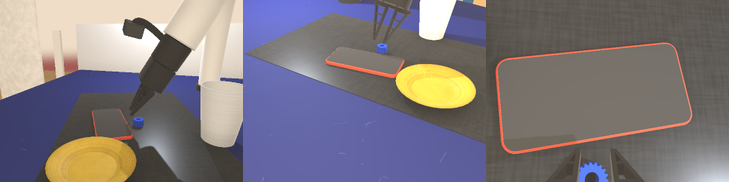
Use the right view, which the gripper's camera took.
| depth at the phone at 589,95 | 0.20m |
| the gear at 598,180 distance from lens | 0.18m |
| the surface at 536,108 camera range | 0.19m |
